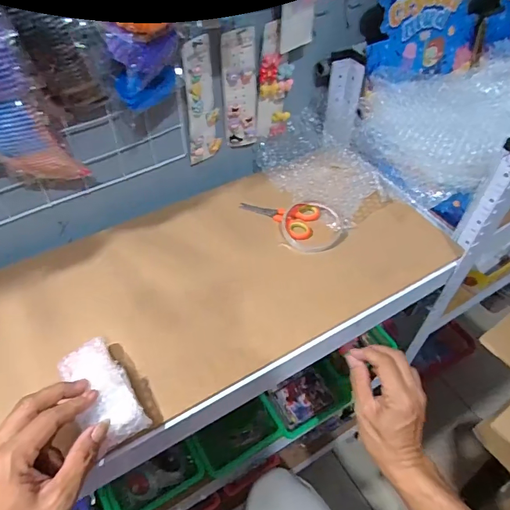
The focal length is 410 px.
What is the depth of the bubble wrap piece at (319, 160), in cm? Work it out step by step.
Edge pixels: (268, 137), (353, 223)
Actual size ~ 18.5 cm
Size in pixels = sqrt((353 - 268)**2 + (223 - 137)**2) = 121 px
Depth = focal length * actual size / size in pixels = 410 * 18.5 / 121 = 62.7 cm
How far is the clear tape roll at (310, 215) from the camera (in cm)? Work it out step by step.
Edge pixels: (280, 229), (344, 229)
Actual size ~ 9.0 cm
Size in pixels = 344 - 280 = 64 px
Depth = focal length * actual size / size in pixels = 410 * 9.0 / 64 = 57.7 cm
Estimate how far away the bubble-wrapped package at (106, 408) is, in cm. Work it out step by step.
Edge pixels: (72, 351), (127, 439)
Actual size ~ 10.0 cm
Size in pixels = sqrt((127 - 72)**2 + (439 - 351)**2) = 104 px
Depth = focal length * actual size / size in pixels = 410 * 10.0 / 104 = 39.4 cm
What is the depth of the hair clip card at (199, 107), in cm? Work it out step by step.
Edge pixels: (196, 36), (206, 159)
Actual size ~ 16.7 cm
Size in pixels = sqrt((206 - 196)**2 + (159 - 36)**2) = 123 px
Depth = focal length * actual size / size in pixels = 410 * 16.7 / 123 = 55.7 cm
